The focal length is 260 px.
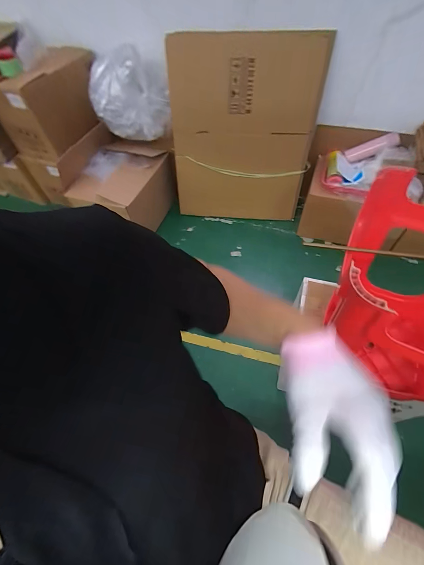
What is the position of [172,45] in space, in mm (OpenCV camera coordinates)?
(-167, -1015, 1131)

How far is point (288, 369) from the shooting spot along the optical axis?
24.7 centimetres

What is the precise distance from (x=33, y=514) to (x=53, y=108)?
158.9 centimetres

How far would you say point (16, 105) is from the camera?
117.9cm

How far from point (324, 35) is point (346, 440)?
136.8 centimetres

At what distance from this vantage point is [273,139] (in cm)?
131.0

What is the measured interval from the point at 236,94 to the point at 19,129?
1068 mm

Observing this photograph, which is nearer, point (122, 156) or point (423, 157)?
point (423, 157)

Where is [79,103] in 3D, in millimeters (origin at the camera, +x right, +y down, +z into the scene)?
(-622, -842, 1244)

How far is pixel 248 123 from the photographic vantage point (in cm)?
127.6

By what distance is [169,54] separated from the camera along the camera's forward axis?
116.2 cm

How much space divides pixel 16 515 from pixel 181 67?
151.1cm

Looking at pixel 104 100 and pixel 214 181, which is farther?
pixel 214 181

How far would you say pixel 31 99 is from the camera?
1.216 m

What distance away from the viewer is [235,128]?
1.319 m

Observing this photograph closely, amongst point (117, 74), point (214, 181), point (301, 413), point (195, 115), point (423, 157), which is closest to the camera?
point (301, 413)

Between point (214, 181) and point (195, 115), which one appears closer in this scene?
point (195, 115)

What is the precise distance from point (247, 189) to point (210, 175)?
0.216 meters

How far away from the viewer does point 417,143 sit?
1150mm

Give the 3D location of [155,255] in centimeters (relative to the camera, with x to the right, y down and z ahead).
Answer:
(-5.4, -2.6, 25.3)

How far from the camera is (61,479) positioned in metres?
0.159

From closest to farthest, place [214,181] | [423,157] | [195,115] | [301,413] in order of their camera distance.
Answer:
[301,413], [423,157], [195,115], [214,181]

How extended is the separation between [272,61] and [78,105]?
894mm
